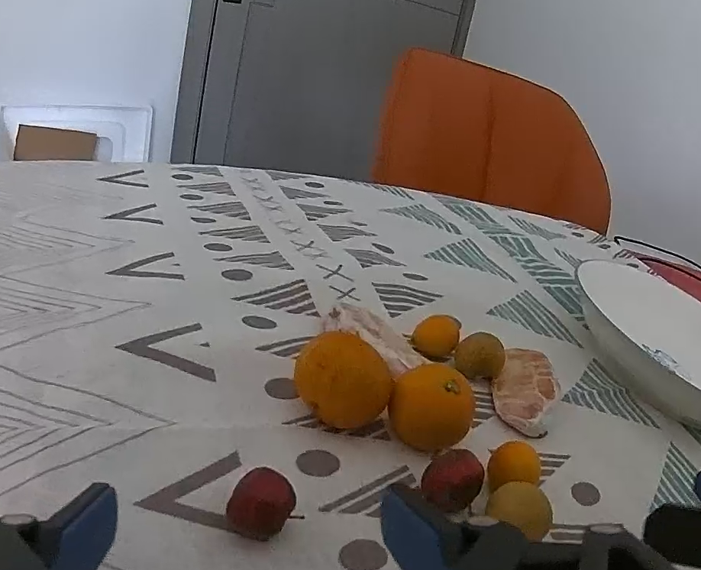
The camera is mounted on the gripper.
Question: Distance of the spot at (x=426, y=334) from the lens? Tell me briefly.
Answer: Its depth is about 0.31 metres.

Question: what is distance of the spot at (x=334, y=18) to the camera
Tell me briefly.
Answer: 1.61 metres or so.

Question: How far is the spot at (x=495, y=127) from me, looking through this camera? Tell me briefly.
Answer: About 0.92 metres.

